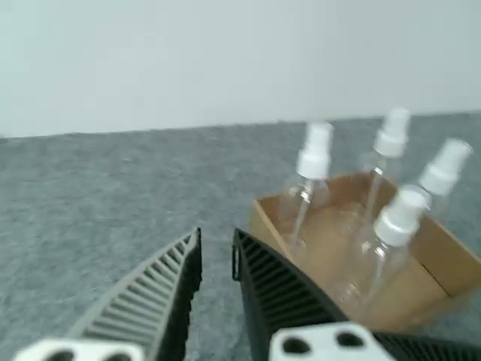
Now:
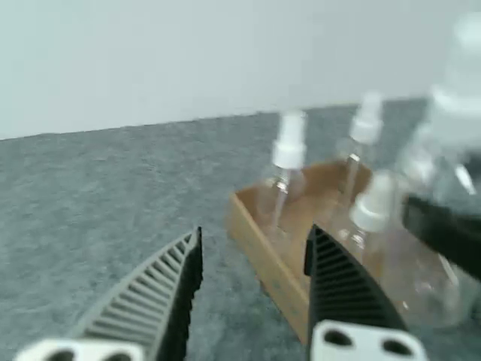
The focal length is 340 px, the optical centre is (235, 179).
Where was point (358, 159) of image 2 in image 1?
[382, 173]
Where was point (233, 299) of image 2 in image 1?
hidden
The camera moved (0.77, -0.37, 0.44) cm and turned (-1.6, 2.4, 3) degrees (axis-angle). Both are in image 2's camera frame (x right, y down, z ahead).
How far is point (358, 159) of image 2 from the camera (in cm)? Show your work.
Same point in image 1: (382, 173)
Lens distortion: small
Corrected for the turn = (382, 173) rotated by (1.6, -2.4, -3) degrees = (365, 156)
Shift in x = 365 - 358 = 7 px, too small to triangulate
Depth ≈ 34.7 cm
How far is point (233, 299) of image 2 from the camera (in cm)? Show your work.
Same point in image 1: hidden, so can't triangulate
Depth ≈ 26.7 cm
